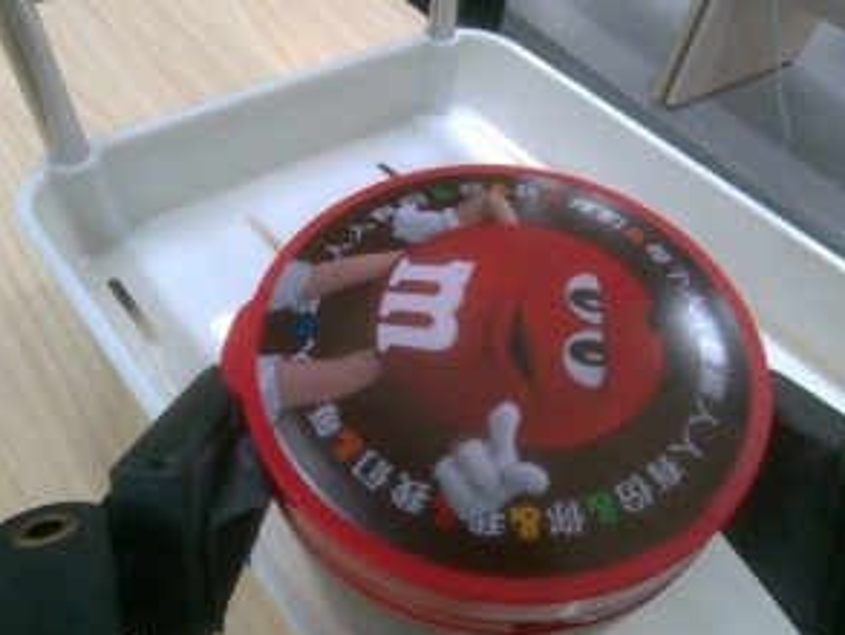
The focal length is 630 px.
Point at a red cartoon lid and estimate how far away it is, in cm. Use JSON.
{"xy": [497, 368], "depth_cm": 7.7}
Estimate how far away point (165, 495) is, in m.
0.065
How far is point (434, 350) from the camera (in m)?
0.079
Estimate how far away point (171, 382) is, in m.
0.200
